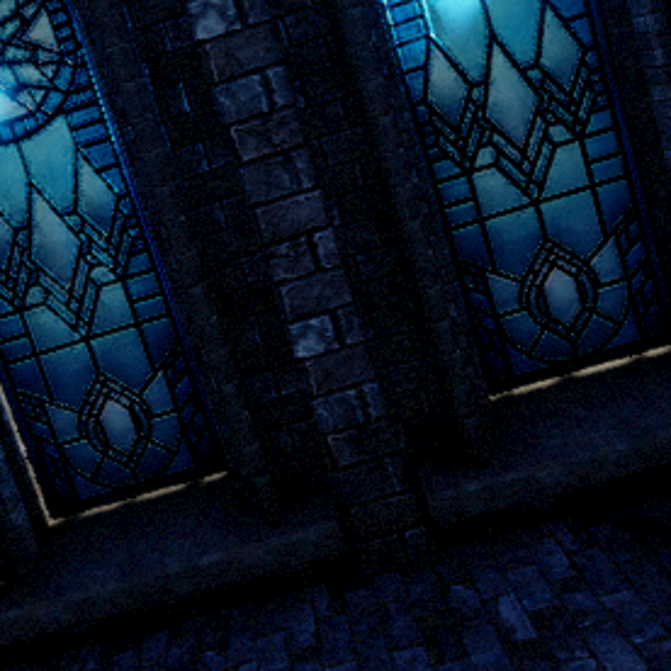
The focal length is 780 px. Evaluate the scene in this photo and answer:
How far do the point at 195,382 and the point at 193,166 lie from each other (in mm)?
1523

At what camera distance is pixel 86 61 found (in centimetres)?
446

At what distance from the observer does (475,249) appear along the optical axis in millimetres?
5141

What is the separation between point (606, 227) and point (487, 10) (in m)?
1.56

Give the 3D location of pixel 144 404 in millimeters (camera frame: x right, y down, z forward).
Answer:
(-1292, 444, 5185)

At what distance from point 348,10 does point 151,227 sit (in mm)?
1635

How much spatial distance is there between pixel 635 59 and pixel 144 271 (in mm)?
3264

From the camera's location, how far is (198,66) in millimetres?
4198

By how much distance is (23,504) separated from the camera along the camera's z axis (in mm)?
5004

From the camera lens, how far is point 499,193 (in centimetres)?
505

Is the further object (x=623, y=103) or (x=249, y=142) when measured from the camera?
(x=623, y=103)

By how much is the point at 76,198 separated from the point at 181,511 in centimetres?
212

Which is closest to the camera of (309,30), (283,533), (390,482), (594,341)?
(309,30)

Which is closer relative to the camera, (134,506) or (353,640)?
(353,640)

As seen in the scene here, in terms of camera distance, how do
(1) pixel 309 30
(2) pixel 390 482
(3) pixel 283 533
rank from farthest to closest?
(2) pixel 390 482
(3) pixel 283 533
(1) pixel 309 30

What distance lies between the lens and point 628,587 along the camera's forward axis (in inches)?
184

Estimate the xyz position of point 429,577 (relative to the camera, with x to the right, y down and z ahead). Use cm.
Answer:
(51, 140, 511)

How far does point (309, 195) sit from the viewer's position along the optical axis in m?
4.44

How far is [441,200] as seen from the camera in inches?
197

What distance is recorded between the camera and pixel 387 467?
501 cm

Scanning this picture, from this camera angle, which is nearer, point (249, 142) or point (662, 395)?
point (249, 142)

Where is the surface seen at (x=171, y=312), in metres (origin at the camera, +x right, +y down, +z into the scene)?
(-1.09, -0.16, 5.02)

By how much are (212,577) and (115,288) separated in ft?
6.00
